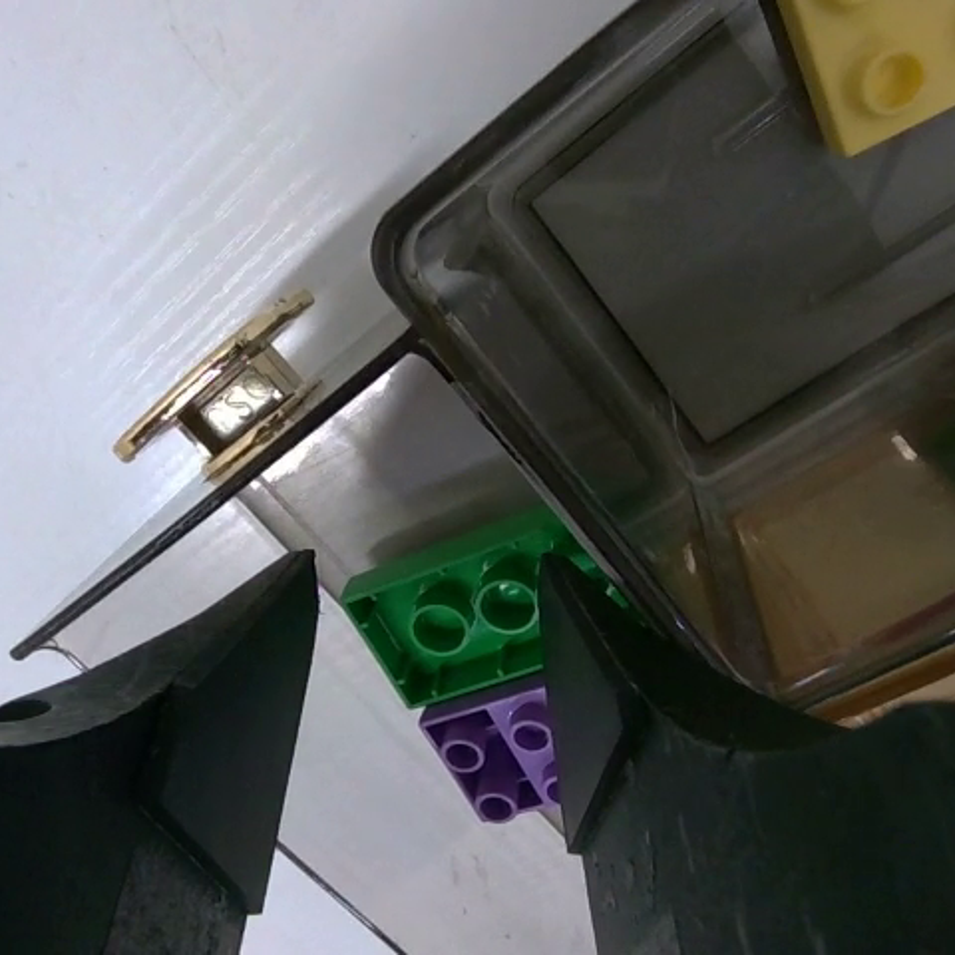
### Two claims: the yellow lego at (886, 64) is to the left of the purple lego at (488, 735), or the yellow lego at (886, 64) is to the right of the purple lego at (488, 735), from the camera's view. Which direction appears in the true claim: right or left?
right

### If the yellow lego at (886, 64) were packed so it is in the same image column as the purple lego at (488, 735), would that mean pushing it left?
yes

